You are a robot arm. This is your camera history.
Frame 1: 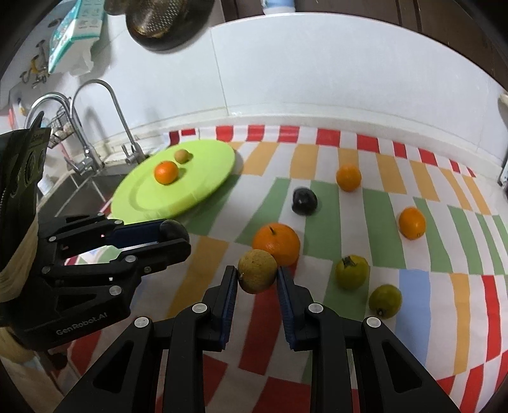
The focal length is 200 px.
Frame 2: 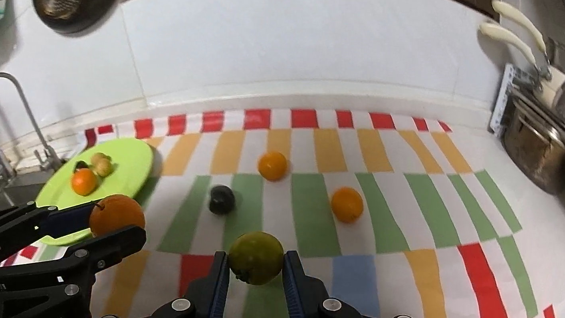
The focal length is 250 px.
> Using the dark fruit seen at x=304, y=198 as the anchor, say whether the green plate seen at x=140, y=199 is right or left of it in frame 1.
left
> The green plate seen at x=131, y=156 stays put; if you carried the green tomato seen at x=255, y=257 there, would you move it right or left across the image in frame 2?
left
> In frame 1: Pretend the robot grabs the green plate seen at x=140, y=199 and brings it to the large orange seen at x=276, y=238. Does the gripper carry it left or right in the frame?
right
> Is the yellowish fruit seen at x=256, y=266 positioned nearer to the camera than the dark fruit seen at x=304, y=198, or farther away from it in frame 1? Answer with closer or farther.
closer
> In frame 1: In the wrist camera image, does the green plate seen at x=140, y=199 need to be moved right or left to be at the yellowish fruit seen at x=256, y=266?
right
